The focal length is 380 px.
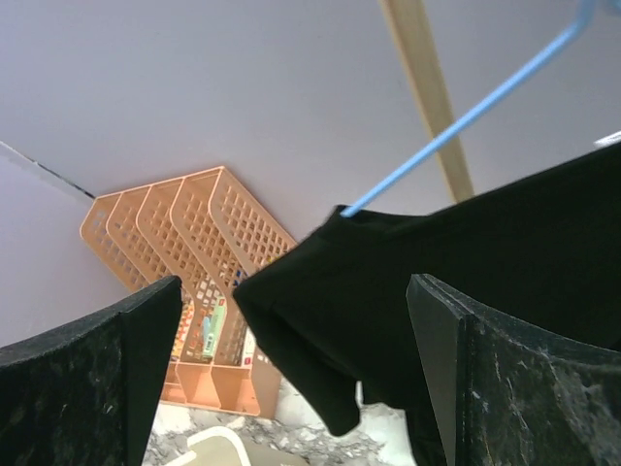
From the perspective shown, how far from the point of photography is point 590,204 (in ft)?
0.607

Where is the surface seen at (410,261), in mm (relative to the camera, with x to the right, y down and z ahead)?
(52, 14, 203)

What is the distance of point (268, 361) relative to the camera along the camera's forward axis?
64.1 cm

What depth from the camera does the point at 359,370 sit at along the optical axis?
29.2 cm

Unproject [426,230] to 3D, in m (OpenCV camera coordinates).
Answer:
(0.056, -0.002, 0.187)

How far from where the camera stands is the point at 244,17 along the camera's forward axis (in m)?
0.388

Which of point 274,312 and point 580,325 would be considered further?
point 580,325

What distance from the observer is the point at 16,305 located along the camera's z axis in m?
0.625

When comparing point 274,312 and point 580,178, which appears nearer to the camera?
point 580,178

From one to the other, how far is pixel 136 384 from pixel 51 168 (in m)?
0.741

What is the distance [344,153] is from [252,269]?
24.2cm

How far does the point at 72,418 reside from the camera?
7.9 cm

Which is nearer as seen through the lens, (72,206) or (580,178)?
(580,178)

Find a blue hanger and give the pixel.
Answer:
[466,116]

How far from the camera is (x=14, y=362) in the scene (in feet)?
0.226

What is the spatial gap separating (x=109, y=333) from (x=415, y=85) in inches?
10.56

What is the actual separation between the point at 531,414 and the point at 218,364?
64.0cm

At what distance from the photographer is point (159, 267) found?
755 mm
